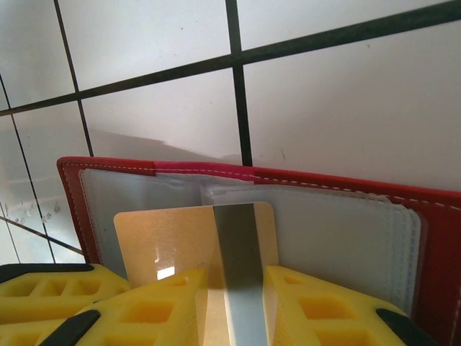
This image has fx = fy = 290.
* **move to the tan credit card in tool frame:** Left: 0.2 centimeters, up: 1.3 centimeters and forward: 0.4 centimeters.
